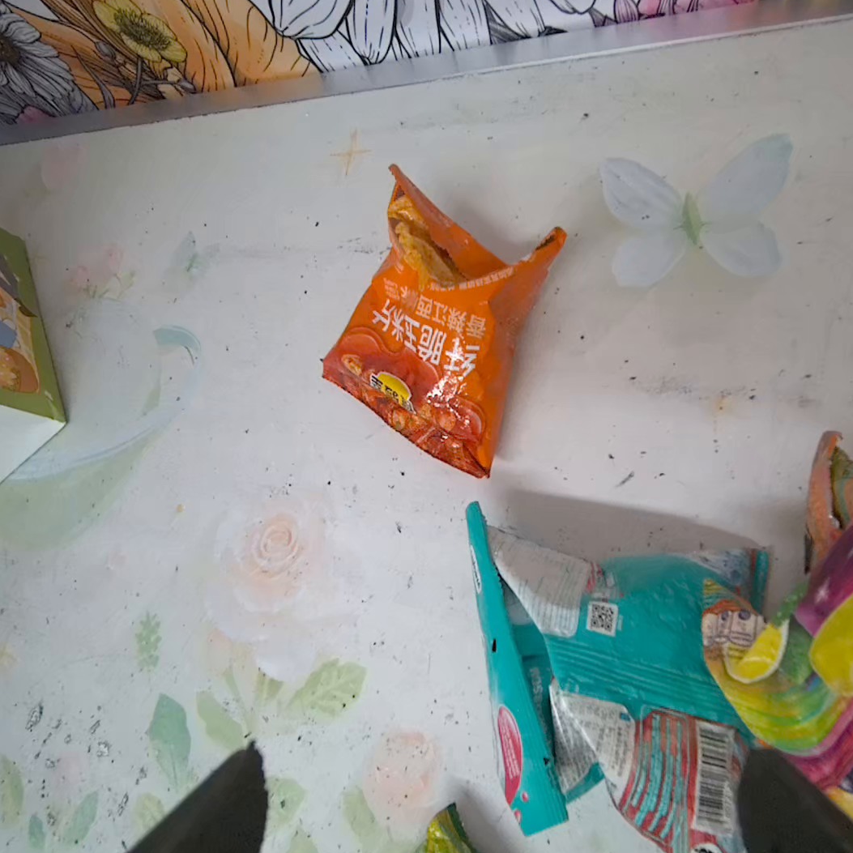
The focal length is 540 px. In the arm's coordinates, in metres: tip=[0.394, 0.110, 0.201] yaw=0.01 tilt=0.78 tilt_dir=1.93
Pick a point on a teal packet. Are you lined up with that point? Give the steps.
Teal packet: pixel (612, 709)
Spot straight below the gripper: (601, 692)
Gap right in the picture ≈ 0.004 m
Gap up in the picture ≈ -0.006 m
Picture right, in the arm's axes = (cos(yaw), sin(yaw)) = (cos(0.01), sin(0.01)) = (1.000, 0.010)
Picture up, in the arm's axes = (-sin(yaw), cos(yaw)) = (-0.010, 1.000)
Move = gap right × picture right + gap up × picture up = 0.004 × (1.000, 0.010) + (-0.006) × (-0.010, 1.000) = (0.004, -0.006) m
Goal = tip + move = (0.394, 0.110) + (0.004, -0.006) = (0.398, 0.104) m
Length of the move = √(0.004² + (-0.006)²) = 0.007 m
Lined up (within 0.02 m)? 0.007 < 0.02, so yes
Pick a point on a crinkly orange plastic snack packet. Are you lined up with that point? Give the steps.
Crinkly orange plastic snack packet: pixel (423, 351)
Spot straight below the gripper: (601, 692)
Gap right in the picture ≈ -0.086 m
Gap up in the picture ≈ 0.152 m
Picture right, in the arm's axes = (cos(yaw), sin(yaw)) = (cos(0.01), sin(0.01)) = (1.000, 0.010)
Picture up, in the arm's axes = (-sin(yaw), cos(yaw)) = (-0.010, 1.000)
Move = gap right × picture right + gap up × picture up = -0.086 × (1.000, 0.010) + 0.152 × (-0.010, 1.000) = (-0.088, 0.151) m
Goal = tip + move = (0.394, 0.110) + (-0.088, 0.151) = (0.306, 0.261) m
Length of the move = √((-0.088)² + 0.151²) = 0.175 m
Lined up (within 0.02 m)? 0.175 ≥ 0.02, so no
